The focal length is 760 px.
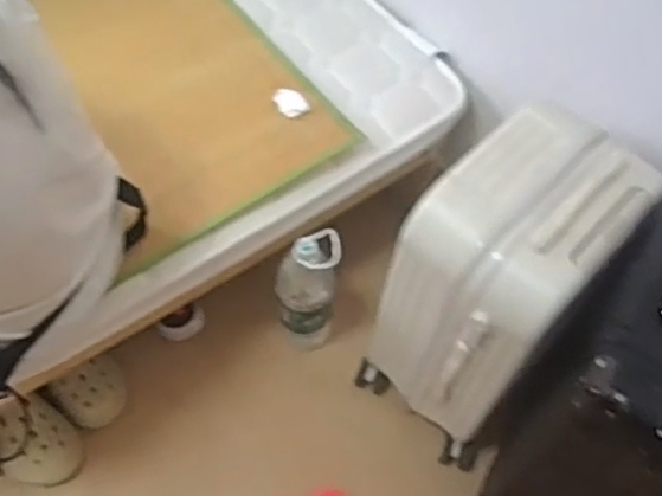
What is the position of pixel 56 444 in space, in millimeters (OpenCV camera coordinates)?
(-517, 369, 1437)

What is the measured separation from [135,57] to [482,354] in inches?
33.86

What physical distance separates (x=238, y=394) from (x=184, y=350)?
0.151 m

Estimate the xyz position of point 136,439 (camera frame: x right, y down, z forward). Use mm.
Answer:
(-396, 391, 1560)

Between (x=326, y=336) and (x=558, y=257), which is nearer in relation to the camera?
(x=558, y=257)

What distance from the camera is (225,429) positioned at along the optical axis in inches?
63.16

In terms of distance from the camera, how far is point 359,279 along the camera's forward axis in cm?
162.9

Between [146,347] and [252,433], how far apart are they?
0.292m

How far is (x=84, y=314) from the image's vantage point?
1.129 m

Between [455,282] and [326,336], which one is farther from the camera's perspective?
[326,336]

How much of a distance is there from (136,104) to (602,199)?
869 mm

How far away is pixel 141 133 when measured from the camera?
144.4cm

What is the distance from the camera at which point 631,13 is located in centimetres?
120.2

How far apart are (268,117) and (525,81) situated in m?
0.509

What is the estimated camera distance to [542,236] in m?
1.051

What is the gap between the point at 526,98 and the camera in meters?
1.510

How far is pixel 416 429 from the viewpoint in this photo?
1556mm

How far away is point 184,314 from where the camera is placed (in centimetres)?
160.0

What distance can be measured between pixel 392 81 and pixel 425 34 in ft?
0.620

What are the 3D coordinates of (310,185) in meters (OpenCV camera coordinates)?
(-0.036, -0.114, 1.378)
